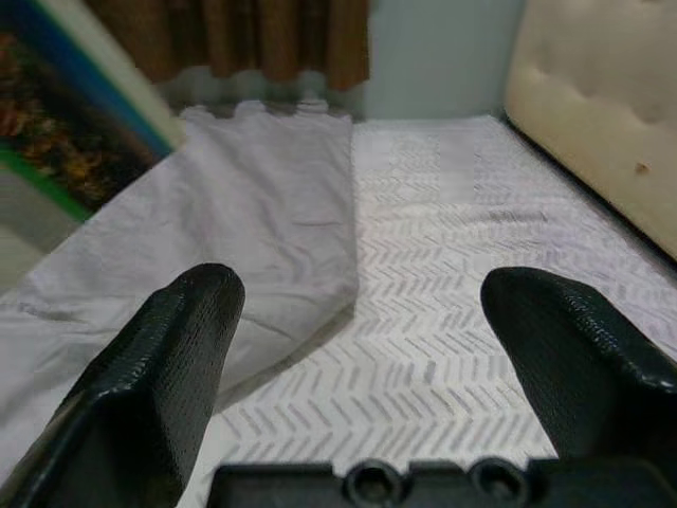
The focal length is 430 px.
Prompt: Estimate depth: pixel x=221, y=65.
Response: 902 mm.

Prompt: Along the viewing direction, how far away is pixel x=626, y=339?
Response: 66 mm.

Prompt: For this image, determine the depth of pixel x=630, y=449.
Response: 62 mm, roughly.

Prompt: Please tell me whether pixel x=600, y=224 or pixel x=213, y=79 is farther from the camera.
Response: Pixel x=213, y=79, it's more distant.

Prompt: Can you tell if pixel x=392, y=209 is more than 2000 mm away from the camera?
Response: no

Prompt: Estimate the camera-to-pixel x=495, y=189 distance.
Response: It's about 764 mm away.

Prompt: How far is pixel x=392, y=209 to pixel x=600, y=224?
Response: About 327 mm, straight-line.

